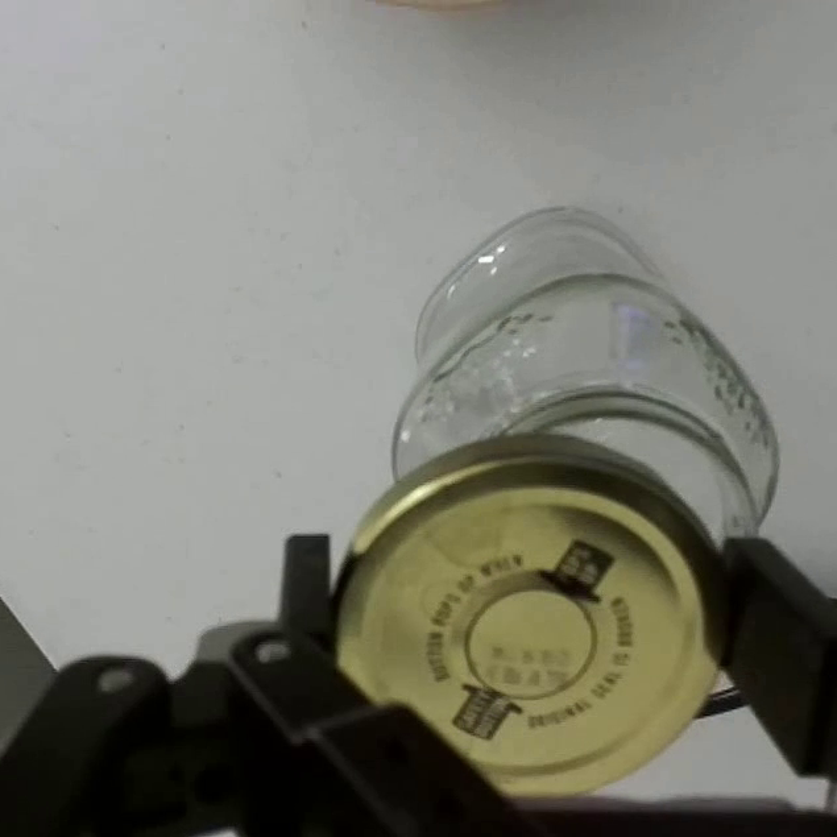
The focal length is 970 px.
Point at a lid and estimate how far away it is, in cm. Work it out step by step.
Location: (533, 568)
Edges: (383, 497), (696, 712)
Apparent size = sqrt((696 - 383)**2 + (712 - 497)**2) = 380 px
Real size ~ 6.5 cm
Distance from the camera = focal length * real size / apparent size = 970 * 6.5 / 380 = 16.6 cm
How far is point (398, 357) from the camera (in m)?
0.358
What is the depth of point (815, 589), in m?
0.142
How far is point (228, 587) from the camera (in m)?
0.406
